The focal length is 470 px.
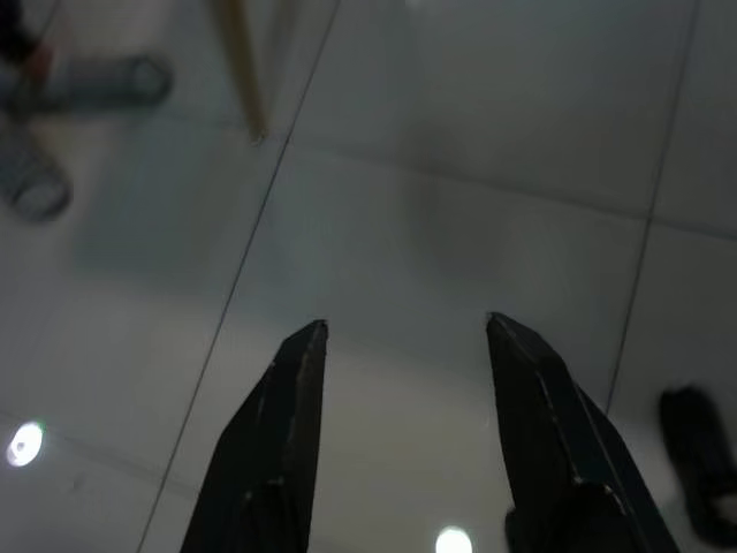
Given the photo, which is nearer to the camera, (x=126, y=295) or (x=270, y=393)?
(x=270, y=393)

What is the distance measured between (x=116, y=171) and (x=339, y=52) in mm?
487

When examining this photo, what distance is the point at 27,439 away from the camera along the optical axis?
0.838 metres

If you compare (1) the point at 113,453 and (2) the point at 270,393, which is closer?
(2) the point at 270,393

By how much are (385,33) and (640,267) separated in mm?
614

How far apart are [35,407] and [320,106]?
2.466 ft

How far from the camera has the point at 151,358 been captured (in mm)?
842

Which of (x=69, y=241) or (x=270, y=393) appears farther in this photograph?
(x=69, y=241)

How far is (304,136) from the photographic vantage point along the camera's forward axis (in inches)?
34.86

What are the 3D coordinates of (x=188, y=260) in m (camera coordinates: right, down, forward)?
(-0.339, -0.035, 0.868)

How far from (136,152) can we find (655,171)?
0.943 meters

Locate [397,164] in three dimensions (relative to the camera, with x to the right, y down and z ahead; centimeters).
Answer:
(4.2, -21.1, 87.1)

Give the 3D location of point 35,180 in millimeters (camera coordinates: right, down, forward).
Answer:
(-639, -189, 895)

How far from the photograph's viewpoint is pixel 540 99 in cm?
86.8

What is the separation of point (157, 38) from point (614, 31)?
89.8cm

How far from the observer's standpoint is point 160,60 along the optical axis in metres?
0.946

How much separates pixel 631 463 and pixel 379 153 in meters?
0.844

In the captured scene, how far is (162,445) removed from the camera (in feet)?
2.633

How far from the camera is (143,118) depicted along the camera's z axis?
0.941 metres

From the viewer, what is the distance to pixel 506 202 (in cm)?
85.4

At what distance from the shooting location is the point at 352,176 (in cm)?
86.8
